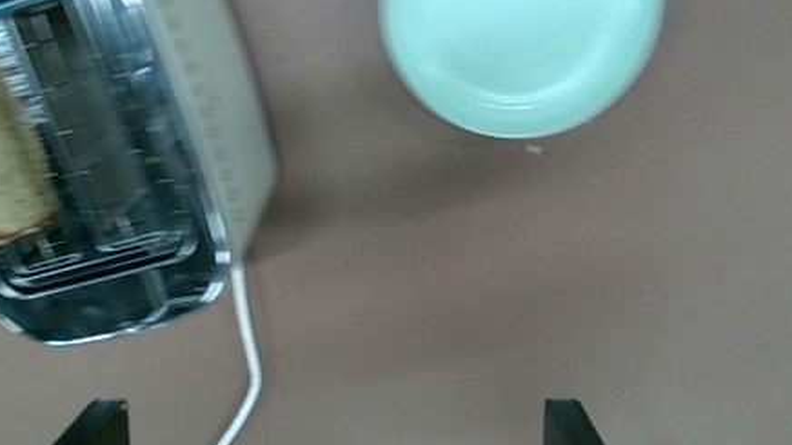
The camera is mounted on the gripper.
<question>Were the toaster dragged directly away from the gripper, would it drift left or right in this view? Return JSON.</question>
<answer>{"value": "left"}</answer>
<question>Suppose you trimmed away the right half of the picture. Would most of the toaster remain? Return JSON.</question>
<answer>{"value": "yes"}</answer>
